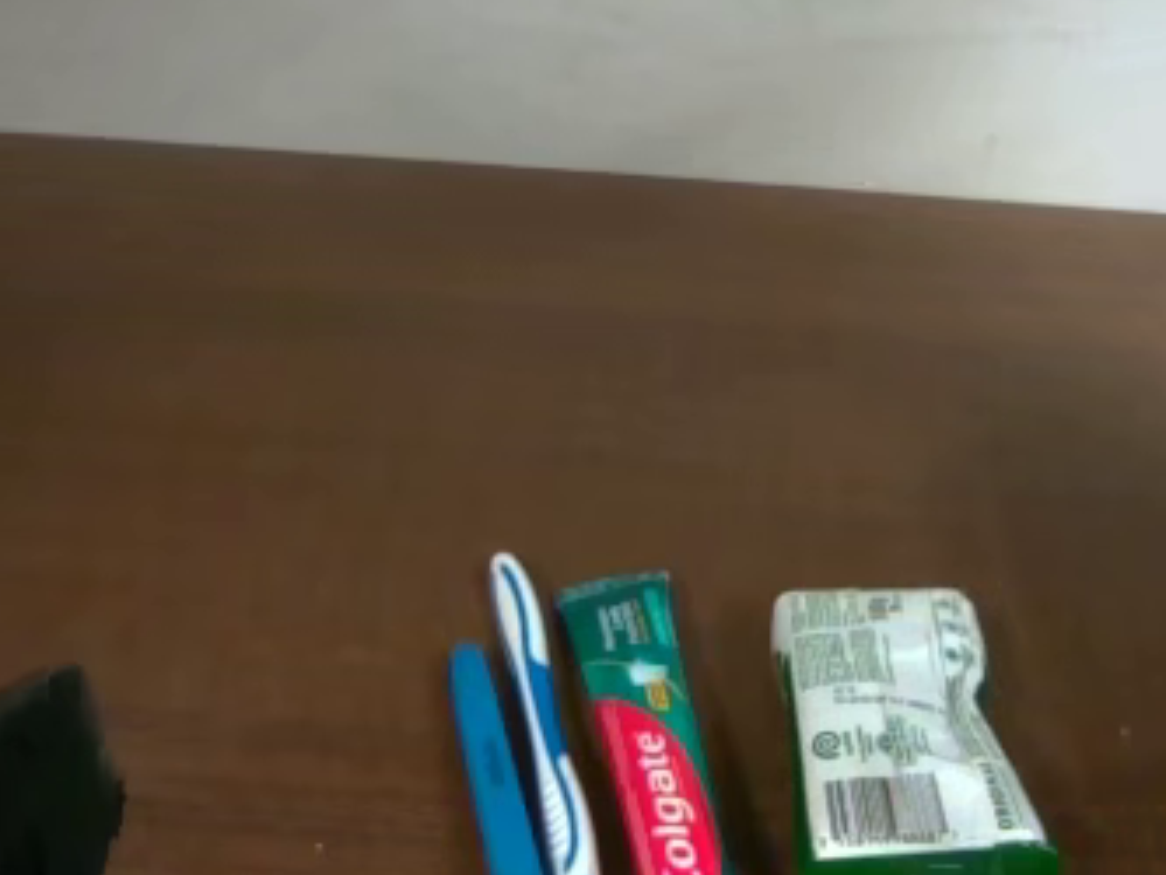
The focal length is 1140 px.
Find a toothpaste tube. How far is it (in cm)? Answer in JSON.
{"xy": [614, 610], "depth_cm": 32.8}
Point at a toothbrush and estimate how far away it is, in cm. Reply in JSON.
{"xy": [568, 827], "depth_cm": 26.3}
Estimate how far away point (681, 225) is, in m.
0.580
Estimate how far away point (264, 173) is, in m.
0.612
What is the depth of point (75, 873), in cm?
8.9
